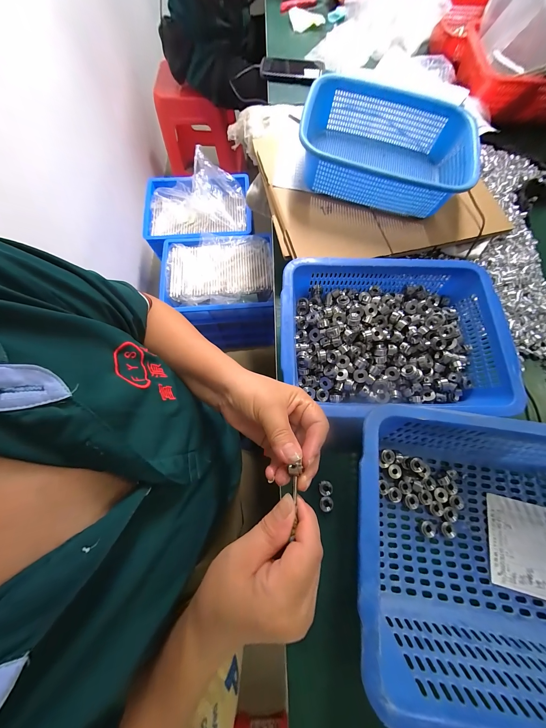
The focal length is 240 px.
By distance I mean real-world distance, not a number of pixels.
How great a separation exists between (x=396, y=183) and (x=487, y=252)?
0.749ft

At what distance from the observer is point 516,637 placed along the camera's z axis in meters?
0.277

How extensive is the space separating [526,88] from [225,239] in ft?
2.673

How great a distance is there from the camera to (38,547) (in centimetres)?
13.1

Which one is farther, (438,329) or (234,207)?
(234,207)

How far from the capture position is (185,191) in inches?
36.30

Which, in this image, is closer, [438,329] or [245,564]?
[245,564]

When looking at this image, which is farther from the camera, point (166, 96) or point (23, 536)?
point (166, 96)

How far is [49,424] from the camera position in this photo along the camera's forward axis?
0.136 m

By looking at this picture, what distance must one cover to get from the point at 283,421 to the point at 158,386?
0.405ft

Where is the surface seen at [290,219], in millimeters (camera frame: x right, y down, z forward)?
(31, -250, 407)

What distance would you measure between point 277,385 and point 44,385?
177mm

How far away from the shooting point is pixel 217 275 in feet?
2.735

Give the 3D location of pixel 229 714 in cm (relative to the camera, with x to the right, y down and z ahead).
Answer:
(-12.1, 96.4, 64.8)

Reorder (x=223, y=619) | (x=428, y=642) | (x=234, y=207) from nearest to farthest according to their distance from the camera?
(x=223, y=619), (x=428, y=642), (x=234, y=207)

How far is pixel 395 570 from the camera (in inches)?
12.47

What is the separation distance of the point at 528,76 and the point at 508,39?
9.6 cm

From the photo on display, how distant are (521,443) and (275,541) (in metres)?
0.334

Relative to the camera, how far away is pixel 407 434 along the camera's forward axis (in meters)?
0.323

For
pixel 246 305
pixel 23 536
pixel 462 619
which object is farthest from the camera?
pixel 246 305

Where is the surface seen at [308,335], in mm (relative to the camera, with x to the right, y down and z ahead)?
(55, -44, 361)

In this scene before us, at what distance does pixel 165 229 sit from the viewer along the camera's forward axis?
0.909 meters

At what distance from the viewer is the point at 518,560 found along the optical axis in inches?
12.56
